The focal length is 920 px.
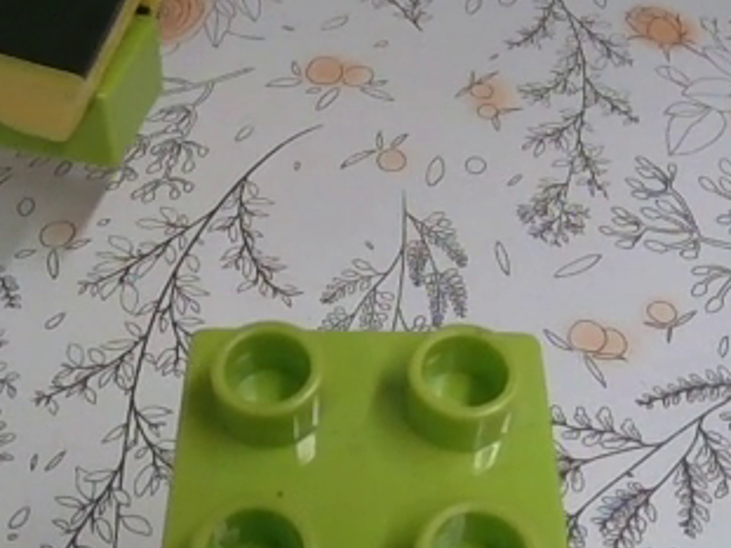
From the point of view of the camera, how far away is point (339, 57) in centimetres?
28.1

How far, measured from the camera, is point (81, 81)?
6.35 inches

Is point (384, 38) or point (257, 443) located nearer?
point (257, 443)

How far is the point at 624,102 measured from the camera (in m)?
0.27

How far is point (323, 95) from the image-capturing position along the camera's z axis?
26.9 cm

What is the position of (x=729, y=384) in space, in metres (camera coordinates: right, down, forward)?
(0.082, 0.025, 0.207)

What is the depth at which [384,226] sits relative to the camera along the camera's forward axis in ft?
0.77

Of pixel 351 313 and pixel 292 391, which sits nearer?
pixel 292 391

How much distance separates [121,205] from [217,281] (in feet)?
0.12

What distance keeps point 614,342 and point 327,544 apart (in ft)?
0.52

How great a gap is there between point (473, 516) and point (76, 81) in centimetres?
12.2

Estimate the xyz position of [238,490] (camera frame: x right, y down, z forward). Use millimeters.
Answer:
(-10, 17, 72)

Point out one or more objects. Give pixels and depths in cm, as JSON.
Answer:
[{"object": "lime-green six-stud brick", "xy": [367, 544], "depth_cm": 6.9}]

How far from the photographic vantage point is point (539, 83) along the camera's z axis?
275mm

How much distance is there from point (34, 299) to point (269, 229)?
0.197 feet

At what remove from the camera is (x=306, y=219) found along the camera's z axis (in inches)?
9.31

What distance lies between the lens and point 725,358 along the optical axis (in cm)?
21.2

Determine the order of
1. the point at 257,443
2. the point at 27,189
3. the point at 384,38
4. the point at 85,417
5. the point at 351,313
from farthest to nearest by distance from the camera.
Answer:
the point at 384,38, the point at 27,189, the point at 351,313, the point at 85,417, the point at 257,443
